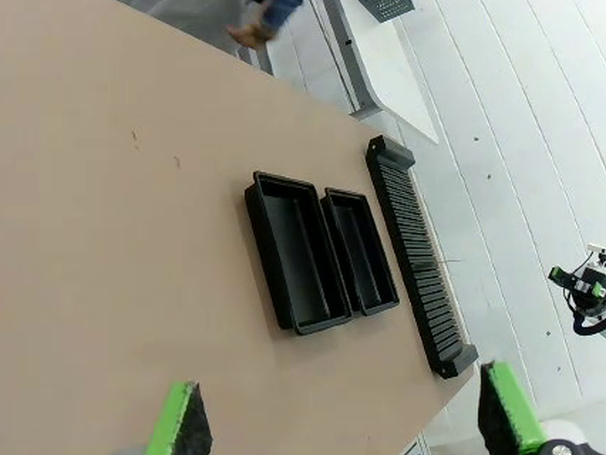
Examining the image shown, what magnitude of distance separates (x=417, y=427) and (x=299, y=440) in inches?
12.58

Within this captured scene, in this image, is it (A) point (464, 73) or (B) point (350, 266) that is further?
(A) point (464, 73)

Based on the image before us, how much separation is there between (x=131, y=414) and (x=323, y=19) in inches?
97.29

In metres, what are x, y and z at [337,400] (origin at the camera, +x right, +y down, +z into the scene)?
(0.040, 0.211, 0.602)

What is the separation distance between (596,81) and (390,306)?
1579 millimetres

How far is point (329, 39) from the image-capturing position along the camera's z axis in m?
2.47

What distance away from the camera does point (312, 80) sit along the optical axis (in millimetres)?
2519

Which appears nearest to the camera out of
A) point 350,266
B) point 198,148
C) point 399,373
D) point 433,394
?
point 198,148

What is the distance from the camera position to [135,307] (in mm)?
405

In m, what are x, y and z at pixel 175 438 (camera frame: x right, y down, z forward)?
(-0.031, 0.050, 0.113)

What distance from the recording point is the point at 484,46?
200.7 cm

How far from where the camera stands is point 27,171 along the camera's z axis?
353mm

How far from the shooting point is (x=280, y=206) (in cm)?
64.5

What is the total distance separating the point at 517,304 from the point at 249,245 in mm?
1625

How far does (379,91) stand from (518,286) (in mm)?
1057

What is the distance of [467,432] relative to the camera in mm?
1996

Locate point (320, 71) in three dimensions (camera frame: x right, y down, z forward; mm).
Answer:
(80, -780, 2494)

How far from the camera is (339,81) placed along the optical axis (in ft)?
7.95

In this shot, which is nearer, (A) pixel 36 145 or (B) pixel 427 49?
(A) pixel 36 145

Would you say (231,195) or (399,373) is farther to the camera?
(399,373)

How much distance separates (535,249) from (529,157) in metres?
0.37

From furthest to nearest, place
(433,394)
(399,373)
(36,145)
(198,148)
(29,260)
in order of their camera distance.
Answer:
(433,394)
(399,373)
(198,148)
(36,145)
(29,260)

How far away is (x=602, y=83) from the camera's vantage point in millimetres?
1721
